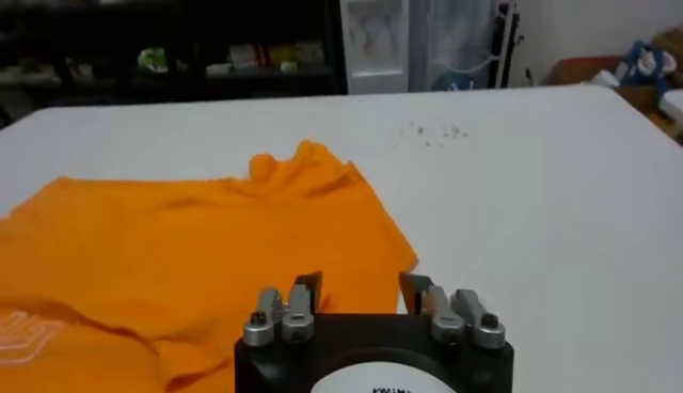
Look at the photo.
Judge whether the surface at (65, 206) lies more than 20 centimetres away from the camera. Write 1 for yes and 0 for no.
1
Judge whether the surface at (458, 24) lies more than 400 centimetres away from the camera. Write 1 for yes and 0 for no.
0
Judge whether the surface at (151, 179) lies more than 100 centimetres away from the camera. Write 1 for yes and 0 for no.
0
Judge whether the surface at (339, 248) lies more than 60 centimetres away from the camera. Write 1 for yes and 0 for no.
0
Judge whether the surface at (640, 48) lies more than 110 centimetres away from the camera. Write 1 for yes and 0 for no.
1
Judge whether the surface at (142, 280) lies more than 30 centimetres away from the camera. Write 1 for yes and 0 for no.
1
